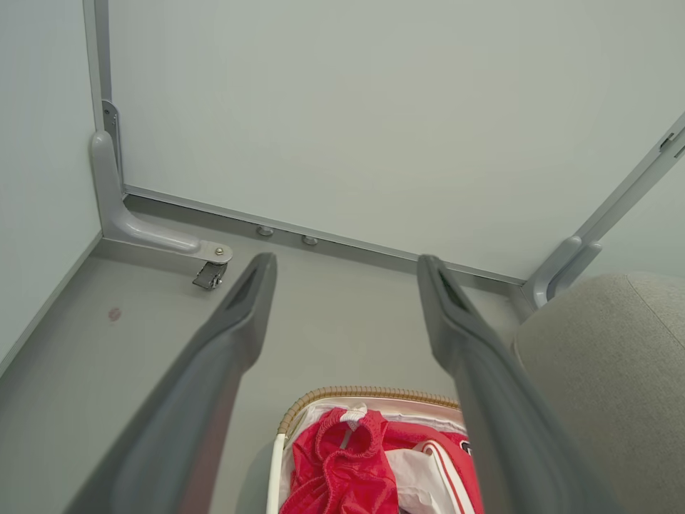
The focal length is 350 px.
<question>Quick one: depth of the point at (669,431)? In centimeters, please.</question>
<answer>37.9 centimeters.</answer>
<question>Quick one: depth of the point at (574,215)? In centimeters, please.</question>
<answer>76.4 centimeters.</answer>
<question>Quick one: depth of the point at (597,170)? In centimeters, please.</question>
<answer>69.7 centimeters.</answer>
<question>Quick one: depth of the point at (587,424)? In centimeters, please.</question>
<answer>46.9 centimeters.</answer>
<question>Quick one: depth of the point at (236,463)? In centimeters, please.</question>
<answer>47.2 centimeters.</answer>
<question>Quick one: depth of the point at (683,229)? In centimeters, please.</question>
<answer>79.5 centimeters.</answer>
